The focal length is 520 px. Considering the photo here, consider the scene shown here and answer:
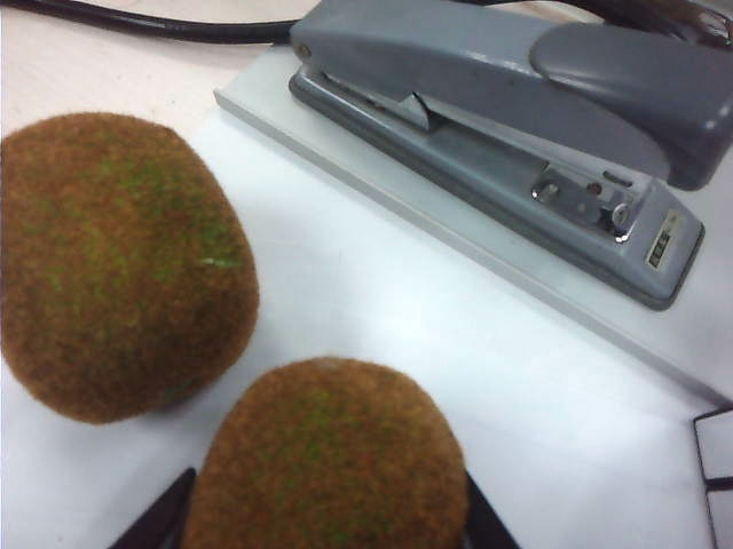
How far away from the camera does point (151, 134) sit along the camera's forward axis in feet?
0.39

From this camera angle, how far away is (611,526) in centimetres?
12.9

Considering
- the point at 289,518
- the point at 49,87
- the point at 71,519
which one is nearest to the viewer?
the point at 289,518

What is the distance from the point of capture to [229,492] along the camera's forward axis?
8.0cm

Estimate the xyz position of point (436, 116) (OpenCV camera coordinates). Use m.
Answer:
(0.019, -0.047, 0.156)

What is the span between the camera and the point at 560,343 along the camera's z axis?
148 millimetres

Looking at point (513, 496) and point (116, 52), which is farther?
point (116, 52)

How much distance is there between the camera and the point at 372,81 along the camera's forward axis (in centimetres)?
15.4

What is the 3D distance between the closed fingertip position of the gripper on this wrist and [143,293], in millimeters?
49

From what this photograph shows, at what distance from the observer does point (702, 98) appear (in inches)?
4.21

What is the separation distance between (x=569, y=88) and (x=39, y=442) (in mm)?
156

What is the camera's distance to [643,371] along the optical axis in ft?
0.48

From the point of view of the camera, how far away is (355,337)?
147 millimetres

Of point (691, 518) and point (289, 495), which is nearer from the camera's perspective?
point (289, 495)

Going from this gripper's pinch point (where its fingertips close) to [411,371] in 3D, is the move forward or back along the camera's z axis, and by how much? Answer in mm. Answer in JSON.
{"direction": "forward", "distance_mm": 48}

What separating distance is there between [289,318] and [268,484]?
7.3 cm

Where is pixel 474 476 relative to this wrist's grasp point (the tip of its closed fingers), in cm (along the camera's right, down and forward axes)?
(3.5, 1.5, 3.7)

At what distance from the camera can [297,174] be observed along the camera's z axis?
0.17 meters

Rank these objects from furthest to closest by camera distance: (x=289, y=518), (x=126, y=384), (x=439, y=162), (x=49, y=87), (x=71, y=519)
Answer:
(x=49, y=87)
(x=439, y=162)
(x=71, y=519)
(x=126, y=384)
(x=289, y=518)

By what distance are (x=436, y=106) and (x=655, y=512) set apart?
0.399ft

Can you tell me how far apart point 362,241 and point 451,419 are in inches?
2.30

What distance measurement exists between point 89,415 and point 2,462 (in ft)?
0.14

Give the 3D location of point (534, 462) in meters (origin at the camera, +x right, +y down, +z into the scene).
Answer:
(0.042, 0.049, 0.135)

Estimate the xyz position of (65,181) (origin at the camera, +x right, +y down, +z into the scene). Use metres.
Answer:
(-0.062, -0.018, 0.105)

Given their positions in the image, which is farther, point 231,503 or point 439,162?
point 439,162

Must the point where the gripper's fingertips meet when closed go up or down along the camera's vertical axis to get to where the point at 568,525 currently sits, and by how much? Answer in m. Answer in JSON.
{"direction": "down", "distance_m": 0.025}
